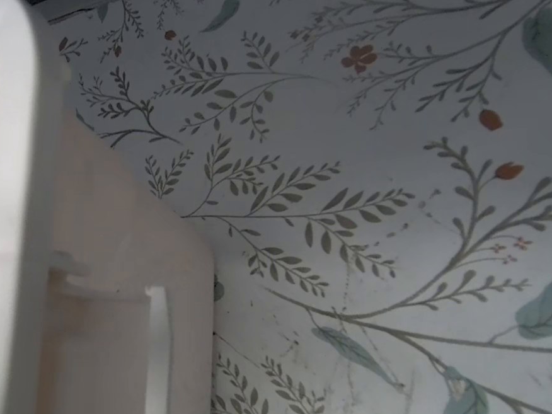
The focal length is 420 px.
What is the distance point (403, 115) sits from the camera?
0.24 metres

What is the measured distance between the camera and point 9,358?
2.73 inches

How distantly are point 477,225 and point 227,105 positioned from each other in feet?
0.46

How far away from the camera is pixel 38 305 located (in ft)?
0.25

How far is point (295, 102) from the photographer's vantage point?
25.9cm

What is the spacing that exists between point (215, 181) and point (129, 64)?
0.12 m

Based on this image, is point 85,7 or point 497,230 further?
point 85,7

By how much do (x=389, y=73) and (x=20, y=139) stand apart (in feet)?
0.67

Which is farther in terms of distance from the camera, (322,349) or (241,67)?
(241,67)

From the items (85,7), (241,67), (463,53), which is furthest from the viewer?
(85,7)

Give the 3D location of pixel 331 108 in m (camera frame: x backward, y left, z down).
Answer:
(-0.253, -0.025, -0.048)

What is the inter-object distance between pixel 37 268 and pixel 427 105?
206 mm

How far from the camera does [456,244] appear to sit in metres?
0.22

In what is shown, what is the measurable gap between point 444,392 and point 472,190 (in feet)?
0.27

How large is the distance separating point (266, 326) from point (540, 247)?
11.5 cm

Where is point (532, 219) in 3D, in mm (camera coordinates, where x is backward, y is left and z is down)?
(-218, -98, 7)

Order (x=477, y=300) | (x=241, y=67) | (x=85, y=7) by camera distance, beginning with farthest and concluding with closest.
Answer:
(x=85, y=7) → (x=241, y=67) → (x=477, y=300)

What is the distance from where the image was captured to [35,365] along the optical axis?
7.4 cm

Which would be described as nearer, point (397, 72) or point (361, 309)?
point (361, 309)

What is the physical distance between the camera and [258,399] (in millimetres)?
222

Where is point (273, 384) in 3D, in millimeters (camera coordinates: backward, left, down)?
(-222, 2, 85)

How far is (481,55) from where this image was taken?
24.1 cm

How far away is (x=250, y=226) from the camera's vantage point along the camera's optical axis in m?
0.25
